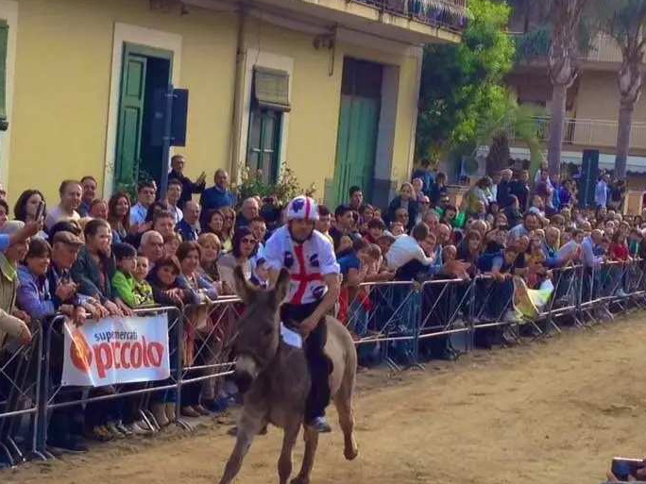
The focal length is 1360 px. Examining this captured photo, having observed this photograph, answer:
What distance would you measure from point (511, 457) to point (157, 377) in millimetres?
3305

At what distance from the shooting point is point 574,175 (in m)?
47.2

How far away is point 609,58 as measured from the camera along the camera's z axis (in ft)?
184

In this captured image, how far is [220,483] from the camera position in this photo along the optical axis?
31.8ft

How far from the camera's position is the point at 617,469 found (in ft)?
15.6

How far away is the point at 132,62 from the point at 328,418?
7824 mm

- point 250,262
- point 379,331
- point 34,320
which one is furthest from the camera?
point 379,331

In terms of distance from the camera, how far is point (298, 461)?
11.6m

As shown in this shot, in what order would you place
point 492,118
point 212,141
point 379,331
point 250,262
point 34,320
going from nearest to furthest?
1. point 34,320
2. point 250,262
3. point 379,331
4. point 212,141
5. point 492,118

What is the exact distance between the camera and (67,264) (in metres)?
11.1

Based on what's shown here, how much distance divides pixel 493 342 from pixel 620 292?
6.75 m

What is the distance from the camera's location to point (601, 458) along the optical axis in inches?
506

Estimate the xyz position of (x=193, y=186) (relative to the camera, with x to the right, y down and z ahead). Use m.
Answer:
(-1.69, -0.73, 17.64)

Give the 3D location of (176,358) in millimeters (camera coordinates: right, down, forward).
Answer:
(-1358, 1075, 12503)

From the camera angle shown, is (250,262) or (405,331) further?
(405,331)

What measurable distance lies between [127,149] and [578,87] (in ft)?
132

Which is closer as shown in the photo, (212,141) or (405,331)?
(405,331)

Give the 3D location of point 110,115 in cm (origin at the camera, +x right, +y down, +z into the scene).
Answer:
(-297, -178, 1891)

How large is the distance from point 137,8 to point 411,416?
26.8 feet

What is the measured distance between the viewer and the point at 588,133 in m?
55.8

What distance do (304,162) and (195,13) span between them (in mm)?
4720

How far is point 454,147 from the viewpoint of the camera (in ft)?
119

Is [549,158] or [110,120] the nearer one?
[110,120]
